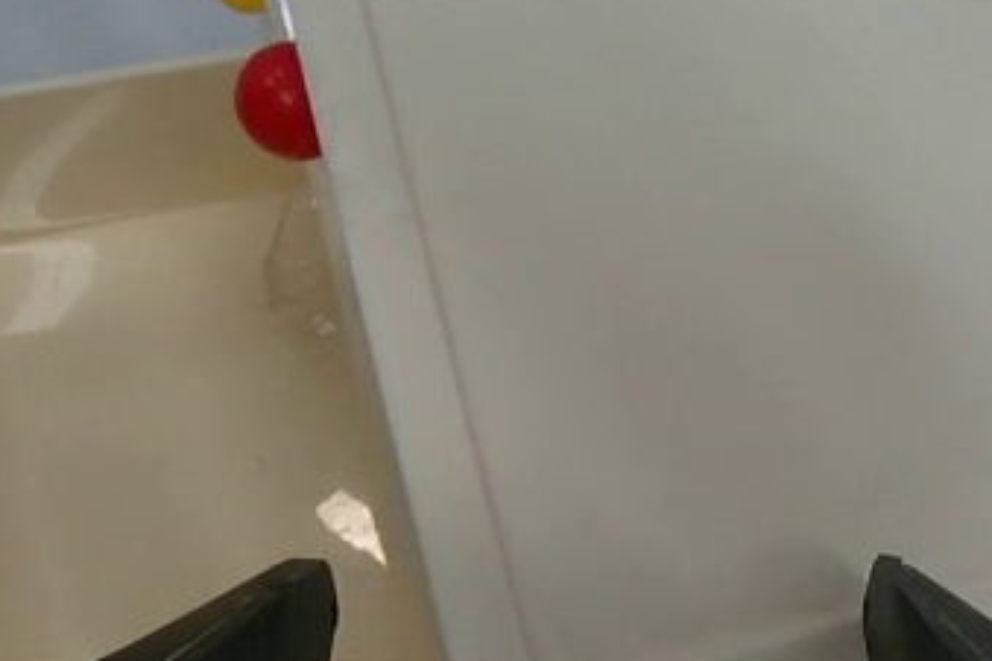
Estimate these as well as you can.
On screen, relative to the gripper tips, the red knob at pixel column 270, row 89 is higher.
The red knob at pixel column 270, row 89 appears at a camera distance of 18.1 centimetres.
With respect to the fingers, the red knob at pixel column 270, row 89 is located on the left.
